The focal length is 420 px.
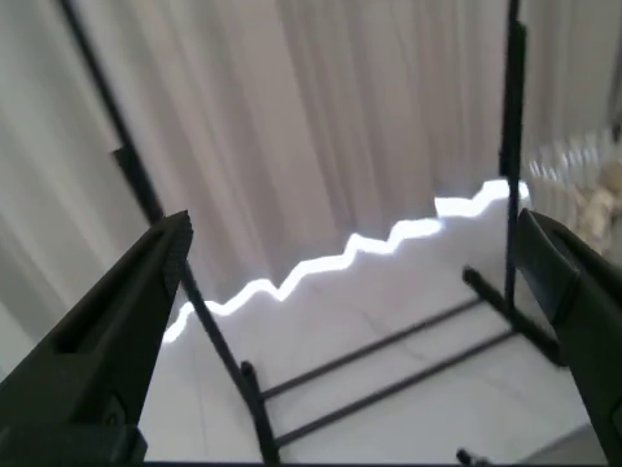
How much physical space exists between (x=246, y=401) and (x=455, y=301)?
26.16 inches

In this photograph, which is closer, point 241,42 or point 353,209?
point 241,42

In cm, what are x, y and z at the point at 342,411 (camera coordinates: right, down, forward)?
(7.8, 43.2, 101.7)

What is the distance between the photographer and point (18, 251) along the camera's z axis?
48.59 inches

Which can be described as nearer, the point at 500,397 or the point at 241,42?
the point at 500,397

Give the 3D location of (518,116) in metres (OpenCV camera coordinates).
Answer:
(0.422, -0.237, 0.845)

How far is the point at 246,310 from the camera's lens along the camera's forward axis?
4.562 ft

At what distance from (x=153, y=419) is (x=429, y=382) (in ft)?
2.361

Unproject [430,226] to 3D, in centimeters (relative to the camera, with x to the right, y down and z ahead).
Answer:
(44.9, -2.6, 157.2)

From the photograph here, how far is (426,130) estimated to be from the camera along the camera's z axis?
1.450 meters

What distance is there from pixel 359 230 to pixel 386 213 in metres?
0.119

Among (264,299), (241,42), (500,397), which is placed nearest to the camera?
(500,397)

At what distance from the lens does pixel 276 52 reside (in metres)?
1.191

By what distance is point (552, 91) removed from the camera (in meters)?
1.539

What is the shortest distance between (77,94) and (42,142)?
0.158 metres

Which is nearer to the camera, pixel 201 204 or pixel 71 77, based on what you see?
pixel 71 77

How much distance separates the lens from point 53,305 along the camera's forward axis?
1.343 meters

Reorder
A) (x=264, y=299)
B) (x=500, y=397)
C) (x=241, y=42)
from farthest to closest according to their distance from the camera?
(x=264, y=299) > (x=241, y=42) > (x=500, y=397)

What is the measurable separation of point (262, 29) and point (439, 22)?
0.552 m

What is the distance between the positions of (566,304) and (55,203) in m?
1.331

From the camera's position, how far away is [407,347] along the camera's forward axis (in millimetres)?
1141

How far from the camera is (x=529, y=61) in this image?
56.88 inches

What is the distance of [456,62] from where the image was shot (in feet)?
4.470
